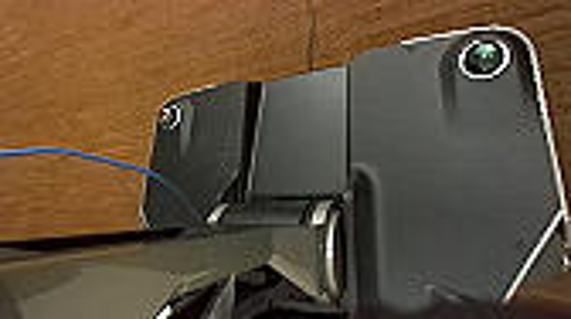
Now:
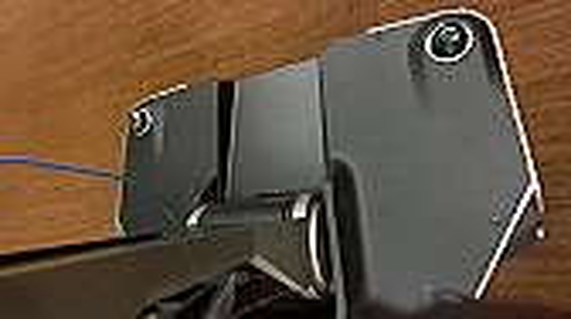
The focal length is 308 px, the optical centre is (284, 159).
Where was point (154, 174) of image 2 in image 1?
[179, 169]
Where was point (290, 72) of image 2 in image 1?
[318, 79]
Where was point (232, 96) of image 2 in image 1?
[259, 99]
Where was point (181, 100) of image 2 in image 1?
[210, 99]
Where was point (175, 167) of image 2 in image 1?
[199, 164]
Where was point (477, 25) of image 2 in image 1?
[515, 43]
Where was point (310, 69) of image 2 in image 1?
[339, 77]
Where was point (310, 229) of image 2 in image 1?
[328, 235]
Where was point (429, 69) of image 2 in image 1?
[461, 86]
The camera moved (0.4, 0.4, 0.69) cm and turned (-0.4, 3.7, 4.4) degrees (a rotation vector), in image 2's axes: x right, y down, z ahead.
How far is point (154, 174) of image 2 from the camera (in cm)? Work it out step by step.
Match in image 1: (179, 169)
Lens distortion: small
With the camera's turn undone = (179, 169) rotated by (0.4, -3.7, -4.4) degrees = (157, 176)
Shift in x = 157 - 154 = 3 px, too small to triangulate
Estimated depth ~ 56.4 cm
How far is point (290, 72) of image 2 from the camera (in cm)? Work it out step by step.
Match in image 1: (318, 79)
Lens distortion: small
With the camera's turn undone = (318, 79) rotated by (0.4, -3.7, -4.4) degrees = (292, 75)
Shift in y = 75 - 72 = 3 px, too small to triangulate
Estimated depth ~ 54.1 cm
